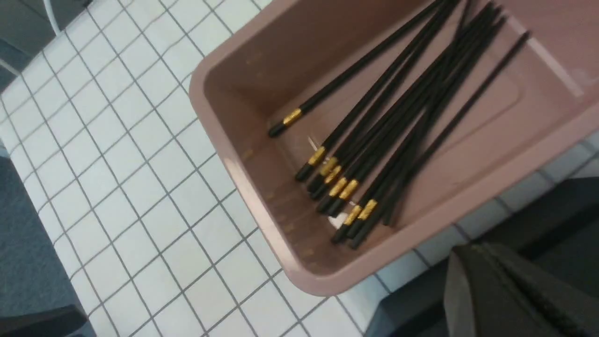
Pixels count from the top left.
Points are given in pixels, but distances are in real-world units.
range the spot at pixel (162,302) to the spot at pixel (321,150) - 0.212 meters
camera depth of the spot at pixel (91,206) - 0.467 meters
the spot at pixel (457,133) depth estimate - 0.370 meters
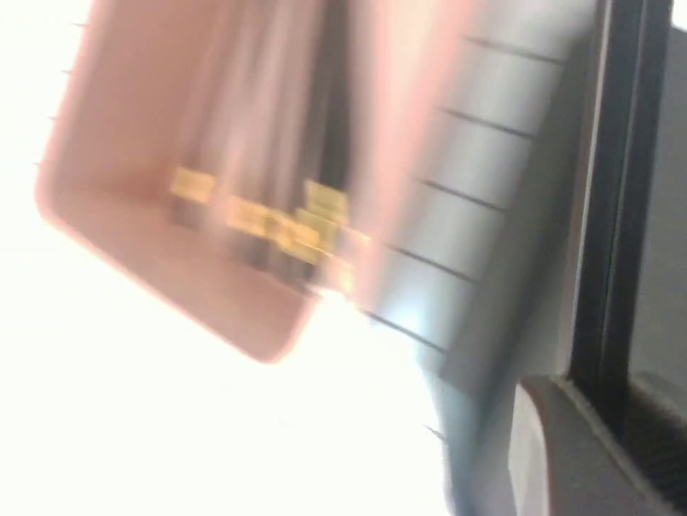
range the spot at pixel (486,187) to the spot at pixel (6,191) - 0.384 meters
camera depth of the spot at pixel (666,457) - 0.096 meters
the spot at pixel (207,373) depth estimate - 0.387 meters
